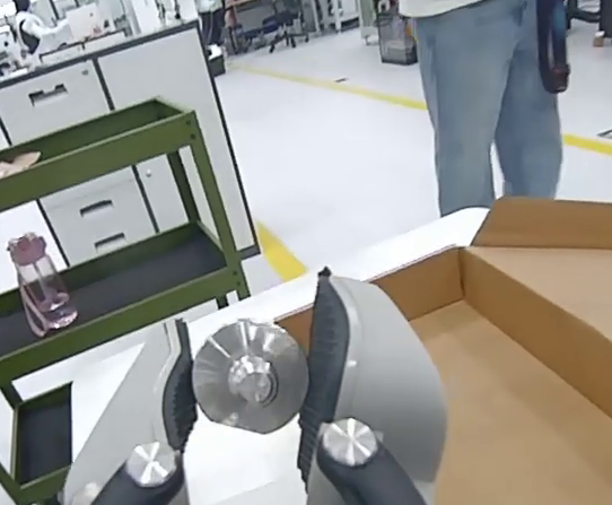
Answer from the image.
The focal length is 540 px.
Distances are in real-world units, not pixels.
(1) Judging from the image, how far is the point at x=552, y=218 from the point at x=256, y=292? Reply in plain English.
Solution: A string stretched from the point at x=552, y=218 to the point at x=256, y=292 would measure 4.7 ft.
(2) What's the distance between the point at x=610, y=36 and the point at x=481, y=415? Reply in plain English.
Solution: The straight-line distance between the point at x=610, y=36 and the point at x=481, y=415 is 11.7 ft.
(3) Say the depth of the point at x=569, y=159. Reply in plain English.
Solution: The point at x=569, y=159 is at a depth of 7.3 ft.
